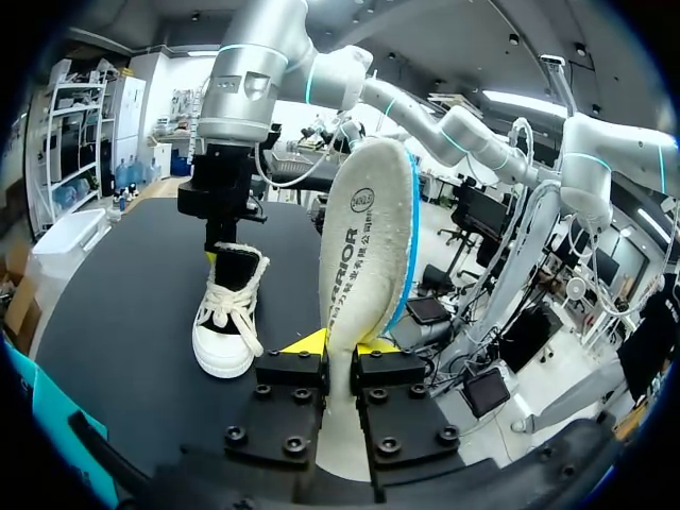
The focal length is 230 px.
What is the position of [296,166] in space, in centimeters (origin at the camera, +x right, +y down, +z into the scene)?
(-30.8, -56.7, 143.1)

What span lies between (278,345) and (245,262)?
0.136 meters

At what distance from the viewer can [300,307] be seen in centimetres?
40.2

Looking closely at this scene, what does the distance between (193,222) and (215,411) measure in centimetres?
54.6

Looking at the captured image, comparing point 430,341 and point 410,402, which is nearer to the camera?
point 410,402

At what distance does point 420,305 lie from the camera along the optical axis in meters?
1.171

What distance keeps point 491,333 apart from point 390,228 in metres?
1.257

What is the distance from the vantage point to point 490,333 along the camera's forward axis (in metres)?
0.952

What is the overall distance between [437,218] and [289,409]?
16.670 feet

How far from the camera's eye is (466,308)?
1.085 meters

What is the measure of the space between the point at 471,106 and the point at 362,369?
5322mm

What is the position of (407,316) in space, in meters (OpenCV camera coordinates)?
(0.342, 0.349, 1.114)

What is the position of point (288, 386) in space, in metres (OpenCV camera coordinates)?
(-0.020, 0.050, 0.070)

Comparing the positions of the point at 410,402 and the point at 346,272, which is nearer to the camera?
the point at 410,402

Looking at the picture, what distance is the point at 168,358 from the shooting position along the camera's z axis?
223mm

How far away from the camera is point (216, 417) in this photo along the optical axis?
0.605 ft

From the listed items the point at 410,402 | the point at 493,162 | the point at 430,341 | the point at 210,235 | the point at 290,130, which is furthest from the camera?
the point at 290,130

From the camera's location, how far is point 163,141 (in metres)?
2.858

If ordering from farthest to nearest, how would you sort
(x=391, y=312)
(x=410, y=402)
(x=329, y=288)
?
(x=329, y=288)
(x=391, y=312)
(x=410, y=402)

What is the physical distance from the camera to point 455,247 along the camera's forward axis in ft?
11.048

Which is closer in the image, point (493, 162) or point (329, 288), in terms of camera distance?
point (329, 288)

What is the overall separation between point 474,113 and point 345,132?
4111mm

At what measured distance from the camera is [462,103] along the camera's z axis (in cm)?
346.4
